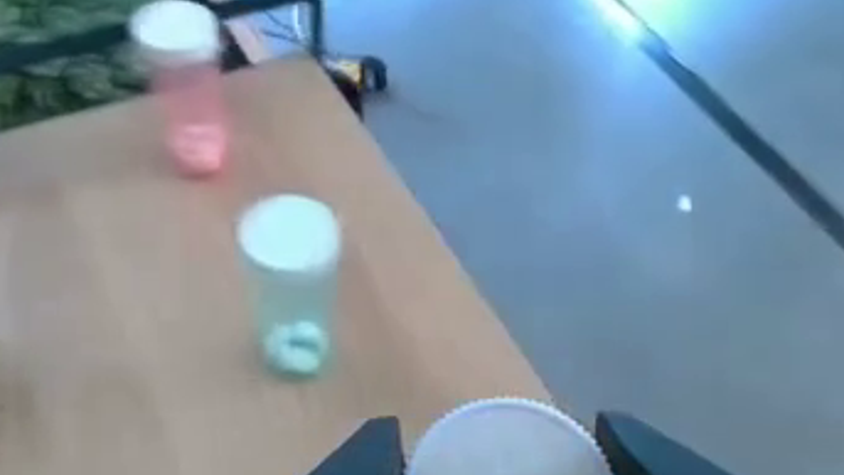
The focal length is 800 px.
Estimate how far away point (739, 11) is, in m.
2.203
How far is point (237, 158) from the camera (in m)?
0.310
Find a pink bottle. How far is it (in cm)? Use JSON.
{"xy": [183, 87], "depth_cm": 27.2}
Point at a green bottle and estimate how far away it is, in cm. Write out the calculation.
Pixel: (291, 284)
Opposite edges: (252, 286), (335, 286)
Size in pixels = 335 − 252 = 83 px
Physical size ≈ 2.3 cm
Depth = focal length × physical size / size in pixels = 800 × 2.3 / 83 = 22.2 cm
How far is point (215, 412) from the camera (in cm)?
25.0
